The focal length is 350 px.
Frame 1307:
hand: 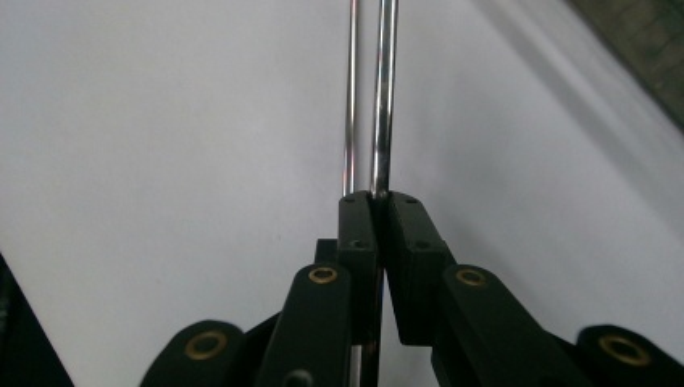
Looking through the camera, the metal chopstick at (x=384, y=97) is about 12 centimetres away.
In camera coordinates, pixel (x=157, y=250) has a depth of 15 centimetres.
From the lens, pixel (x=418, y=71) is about 15 centimetres away.
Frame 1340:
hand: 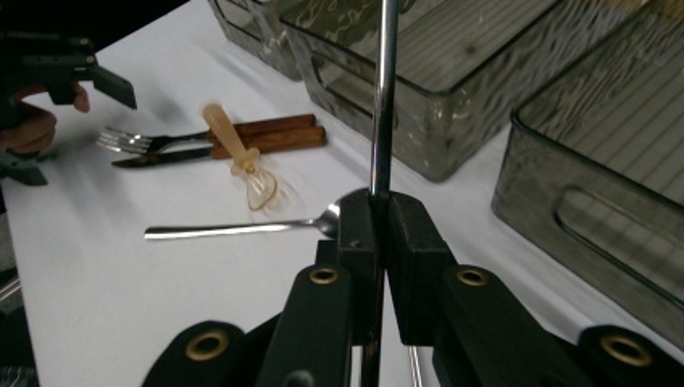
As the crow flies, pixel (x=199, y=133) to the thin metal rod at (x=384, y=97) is 26 centimetres.
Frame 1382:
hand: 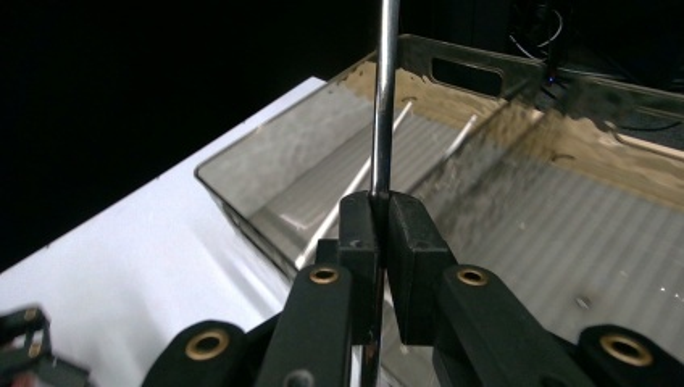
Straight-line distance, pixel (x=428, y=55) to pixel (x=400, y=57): 3 centimetres.
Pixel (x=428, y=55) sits 36 centimetres from the camera.
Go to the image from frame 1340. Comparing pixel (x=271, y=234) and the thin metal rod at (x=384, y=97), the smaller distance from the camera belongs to the thin metal rod at (x=384, y=97).
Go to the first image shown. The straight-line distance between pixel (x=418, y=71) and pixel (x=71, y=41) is 17 centimetres.
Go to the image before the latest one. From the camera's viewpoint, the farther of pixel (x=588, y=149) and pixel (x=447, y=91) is pixel (x=588, y=149).
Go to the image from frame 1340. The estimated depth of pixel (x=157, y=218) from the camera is 27 centimetres.
